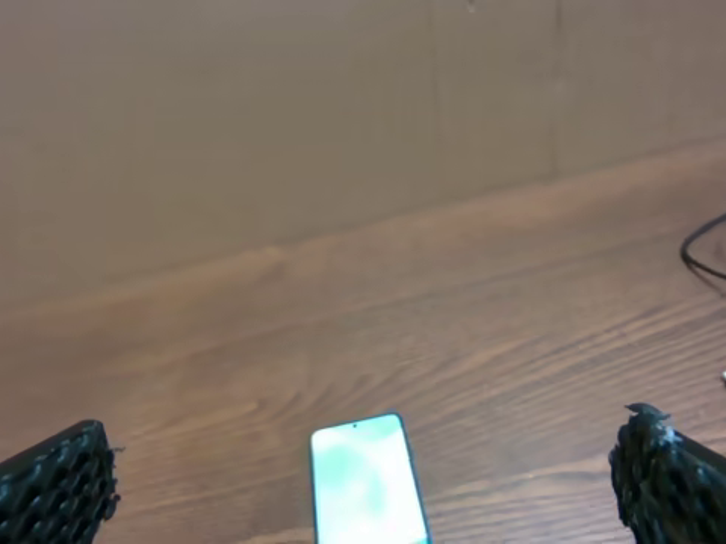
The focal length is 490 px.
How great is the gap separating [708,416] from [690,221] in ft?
0.839

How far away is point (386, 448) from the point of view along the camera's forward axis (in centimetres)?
37.3

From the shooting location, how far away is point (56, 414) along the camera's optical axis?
470 millimetres

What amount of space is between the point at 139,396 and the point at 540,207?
0.494 meters

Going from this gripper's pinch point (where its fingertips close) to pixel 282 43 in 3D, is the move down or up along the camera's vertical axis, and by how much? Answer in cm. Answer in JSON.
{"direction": "up", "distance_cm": 27.6}

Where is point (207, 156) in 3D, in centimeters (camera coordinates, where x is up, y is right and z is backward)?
(13.6, -18.2, -57.1)

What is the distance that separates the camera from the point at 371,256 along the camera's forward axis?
58.4cm

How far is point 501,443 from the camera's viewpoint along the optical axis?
369 millimetres

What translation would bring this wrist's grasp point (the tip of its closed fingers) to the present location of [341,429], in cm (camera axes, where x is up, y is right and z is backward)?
(-9.3, -1.4, -29.9)

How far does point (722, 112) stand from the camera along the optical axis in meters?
0.637

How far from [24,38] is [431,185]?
1.541 feet

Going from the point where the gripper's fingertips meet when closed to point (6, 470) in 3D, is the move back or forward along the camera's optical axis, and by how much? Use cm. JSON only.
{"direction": "back", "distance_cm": 3.1}

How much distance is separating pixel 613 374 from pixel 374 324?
214 mm

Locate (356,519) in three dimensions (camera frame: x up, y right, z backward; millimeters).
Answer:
(-172, -5, -339)

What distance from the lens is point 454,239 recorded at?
583mm

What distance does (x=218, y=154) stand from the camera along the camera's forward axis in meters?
0.572

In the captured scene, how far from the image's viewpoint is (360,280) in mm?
551

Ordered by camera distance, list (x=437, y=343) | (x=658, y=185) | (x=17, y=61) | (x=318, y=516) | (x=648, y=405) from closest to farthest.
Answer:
(x=318, y=516)
(x=648, y=405)
(x=437, y=343)
(x=17, y=61)
(x=658, y=185)

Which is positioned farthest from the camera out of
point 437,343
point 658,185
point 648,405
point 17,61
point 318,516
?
point 658,185

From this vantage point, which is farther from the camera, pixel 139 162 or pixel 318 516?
pixel 139 162

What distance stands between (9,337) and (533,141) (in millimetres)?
690

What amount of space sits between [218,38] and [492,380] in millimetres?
431

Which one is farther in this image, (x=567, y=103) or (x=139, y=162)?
(x=567, y=103)

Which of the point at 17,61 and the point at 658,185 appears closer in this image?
the point at 17,61

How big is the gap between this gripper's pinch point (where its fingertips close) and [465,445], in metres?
0.305

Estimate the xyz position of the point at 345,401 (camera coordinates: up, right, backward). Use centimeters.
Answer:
(-11.2, -1.5, -42.4)

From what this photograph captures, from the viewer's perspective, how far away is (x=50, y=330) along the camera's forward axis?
58.2cm
